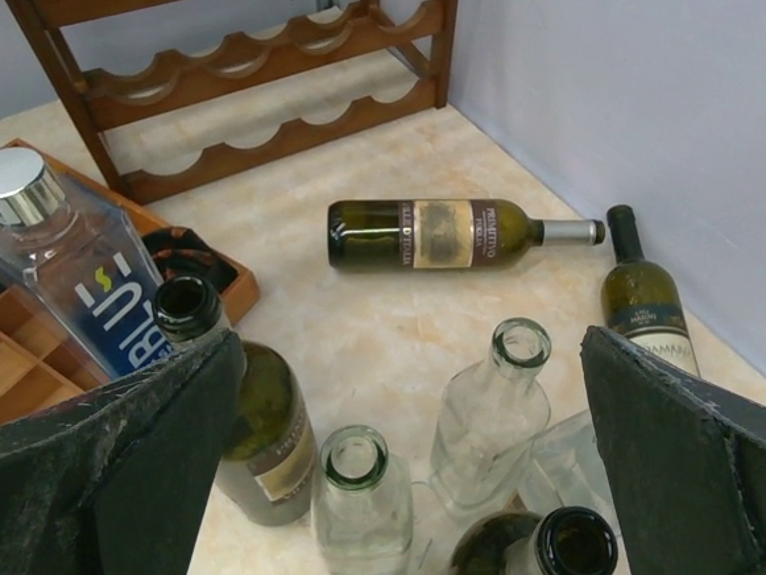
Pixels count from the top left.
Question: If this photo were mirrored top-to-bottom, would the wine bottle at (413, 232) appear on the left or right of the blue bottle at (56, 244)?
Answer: right

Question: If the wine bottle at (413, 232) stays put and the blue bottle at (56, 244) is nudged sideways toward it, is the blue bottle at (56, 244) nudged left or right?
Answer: right

